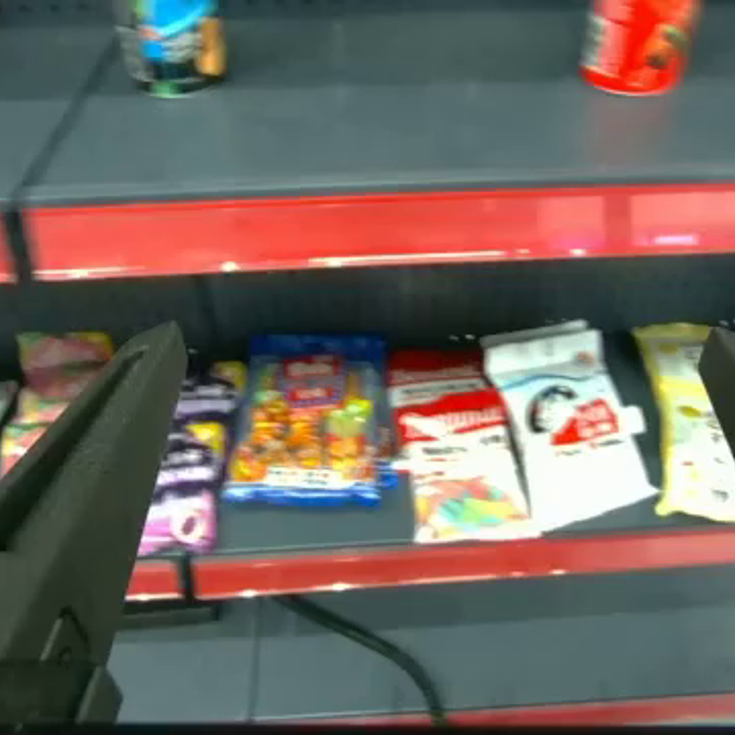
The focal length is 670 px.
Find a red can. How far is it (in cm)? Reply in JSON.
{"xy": [617, 68], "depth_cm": 46.1}
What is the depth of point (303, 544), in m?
0.676
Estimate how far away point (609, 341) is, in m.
0.877
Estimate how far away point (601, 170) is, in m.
0.388
